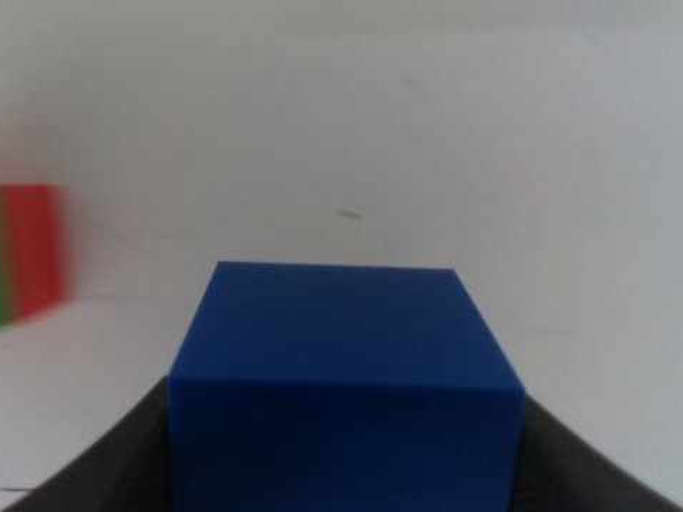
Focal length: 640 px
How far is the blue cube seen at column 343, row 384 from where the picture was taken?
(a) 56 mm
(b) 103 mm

(b) 103 mm

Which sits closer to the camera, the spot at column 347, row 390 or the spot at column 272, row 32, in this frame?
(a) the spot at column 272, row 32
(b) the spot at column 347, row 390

(b) the spot at column 347, row 390

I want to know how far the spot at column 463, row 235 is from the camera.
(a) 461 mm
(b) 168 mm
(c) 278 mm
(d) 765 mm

(c) 278 mm

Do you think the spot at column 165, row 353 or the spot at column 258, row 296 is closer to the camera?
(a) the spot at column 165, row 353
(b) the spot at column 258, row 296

(b) the spot at column 258, row 296

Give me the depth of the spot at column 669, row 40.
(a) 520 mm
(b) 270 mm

(b) 270 mm

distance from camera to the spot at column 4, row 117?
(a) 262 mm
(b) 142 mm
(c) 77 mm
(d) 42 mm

(a) 262 mm

